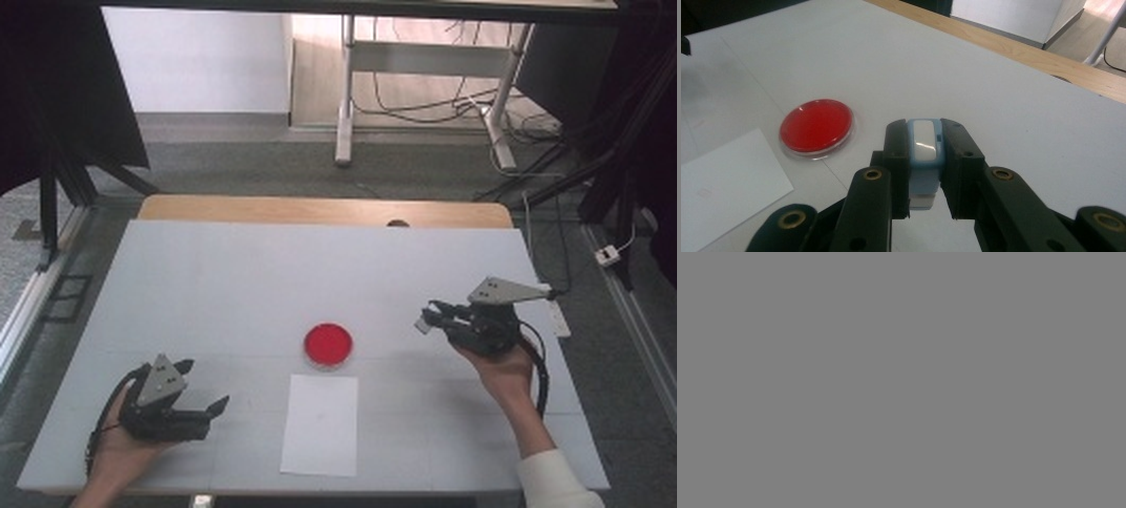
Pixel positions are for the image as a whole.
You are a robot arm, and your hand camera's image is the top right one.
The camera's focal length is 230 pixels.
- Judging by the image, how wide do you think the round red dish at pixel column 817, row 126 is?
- 77 millimeters
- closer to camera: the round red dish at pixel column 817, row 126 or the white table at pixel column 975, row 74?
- the round red dish
